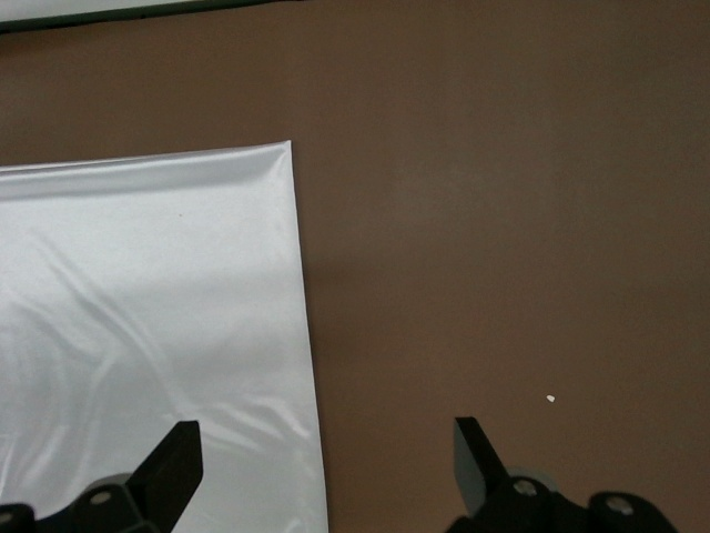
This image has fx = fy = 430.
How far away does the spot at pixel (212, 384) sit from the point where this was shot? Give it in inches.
21.7 in
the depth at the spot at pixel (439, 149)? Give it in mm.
524 mm
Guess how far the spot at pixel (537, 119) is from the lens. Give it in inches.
20.4 in
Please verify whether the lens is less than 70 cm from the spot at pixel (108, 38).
yes
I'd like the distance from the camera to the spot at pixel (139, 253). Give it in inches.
21.2 in
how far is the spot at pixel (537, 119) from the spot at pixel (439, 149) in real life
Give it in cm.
12.3 cm
